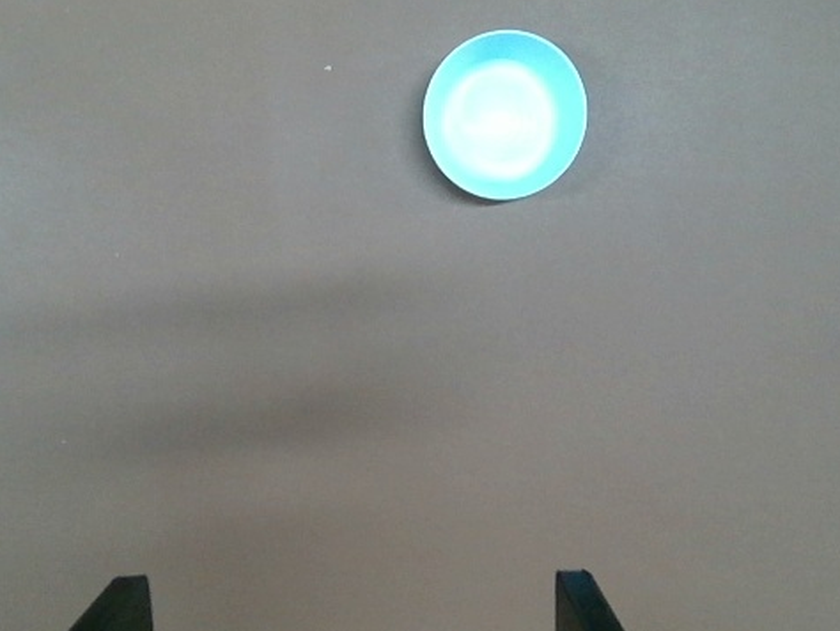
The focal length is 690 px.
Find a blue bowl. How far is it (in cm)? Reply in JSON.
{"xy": [507, 101], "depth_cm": 53.8}
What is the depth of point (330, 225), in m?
0.562
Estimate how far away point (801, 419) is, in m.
0.574
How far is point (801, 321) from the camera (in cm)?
56.0
